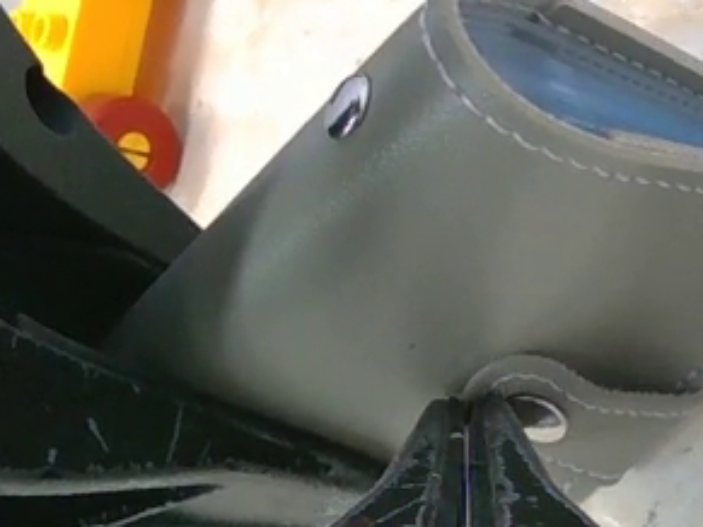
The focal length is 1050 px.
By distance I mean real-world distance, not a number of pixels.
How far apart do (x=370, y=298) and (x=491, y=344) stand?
0.73 inches

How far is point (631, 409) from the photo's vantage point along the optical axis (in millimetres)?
143

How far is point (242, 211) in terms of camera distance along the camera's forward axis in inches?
4.57

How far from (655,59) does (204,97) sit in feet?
0.565

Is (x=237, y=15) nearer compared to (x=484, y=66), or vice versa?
(x=484, y=66)

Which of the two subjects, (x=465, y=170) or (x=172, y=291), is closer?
(x=465, y=170)

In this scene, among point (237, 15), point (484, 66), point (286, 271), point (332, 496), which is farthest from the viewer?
point (237, 15)

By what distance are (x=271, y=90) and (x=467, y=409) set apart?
0.130 m

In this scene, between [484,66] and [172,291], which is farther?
[172,291]

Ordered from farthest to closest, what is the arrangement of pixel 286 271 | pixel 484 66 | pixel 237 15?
pixel 237 15 > pixel 286 271 > pixel 484 66

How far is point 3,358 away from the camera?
0.109 metres

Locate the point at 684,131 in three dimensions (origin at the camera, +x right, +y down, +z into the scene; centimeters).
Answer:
(3.9, -1.5, 11.8)

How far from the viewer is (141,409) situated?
12.5 centimetres

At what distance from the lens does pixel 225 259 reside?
11.9 cm

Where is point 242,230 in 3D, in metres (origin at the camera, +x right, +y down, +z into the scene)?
(-0.011, -0.003, 0.116)

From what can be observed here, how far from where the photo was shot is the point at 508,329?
12.6cm

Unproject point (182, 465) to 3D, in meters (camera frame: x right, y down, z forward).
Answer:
(-0.020, 0.024, 0.128)

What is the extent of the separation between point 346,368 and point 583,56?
0.049m

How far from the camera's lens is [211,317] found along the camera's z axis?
125 mm

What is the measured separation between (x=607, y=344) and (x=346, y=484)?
45mm

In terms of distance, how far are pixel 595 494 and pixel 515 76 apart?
88 millimetres

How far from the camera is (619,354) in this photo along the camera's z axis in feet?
0.443

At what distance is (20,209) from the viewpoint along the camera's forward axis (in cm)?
12.3
